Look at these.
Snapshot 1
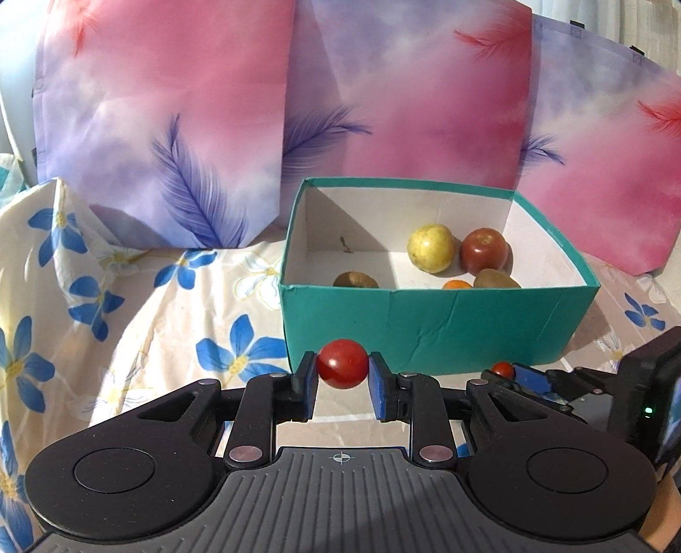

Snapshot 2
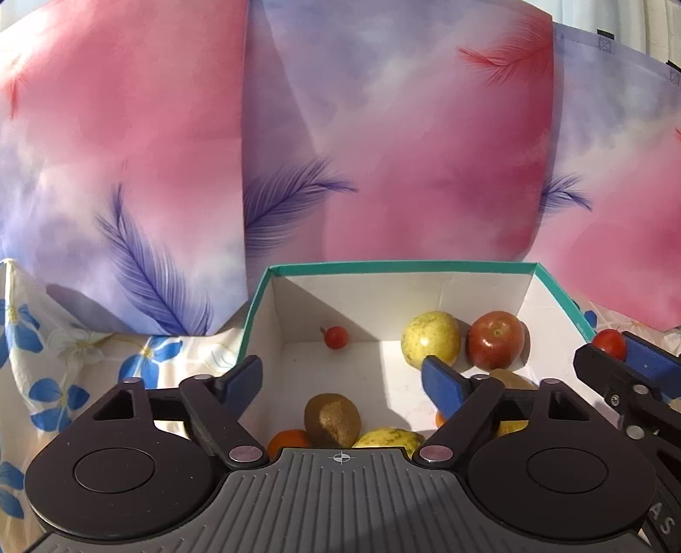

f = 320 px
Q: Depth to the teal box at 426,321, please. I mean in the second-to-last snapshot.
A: 23.6 centimetres
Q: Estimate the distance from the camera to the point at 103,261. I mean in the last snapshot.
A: 31.7 centimetres
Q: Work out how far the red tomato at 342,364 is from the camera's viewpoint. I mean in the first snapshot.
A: 12.7 centimetres
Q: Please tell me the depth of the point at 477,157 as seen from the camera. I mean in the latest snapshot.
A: 35.1 centimetres
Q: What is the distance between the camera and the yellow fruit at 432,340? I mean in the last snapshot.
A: 29.6 centimetres
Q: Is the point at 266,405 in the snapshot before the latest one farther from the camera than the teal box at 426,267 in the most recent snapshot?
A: no
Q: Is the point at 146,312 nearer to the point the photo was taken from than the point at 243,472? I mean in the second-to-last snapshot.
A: no
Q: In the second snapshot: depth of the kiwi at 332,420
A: 22.7 centimetres
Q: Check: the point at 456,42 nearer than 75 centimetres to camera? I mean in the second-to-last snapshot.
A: yes
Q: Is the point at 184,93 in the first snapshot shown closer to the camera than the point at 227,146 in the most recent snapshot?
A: no
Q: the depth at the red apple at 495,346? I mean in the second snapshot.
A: 30.1 centimetres
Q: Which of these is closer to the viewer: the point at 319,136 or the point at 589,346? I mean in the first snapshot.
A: the point at 589,346
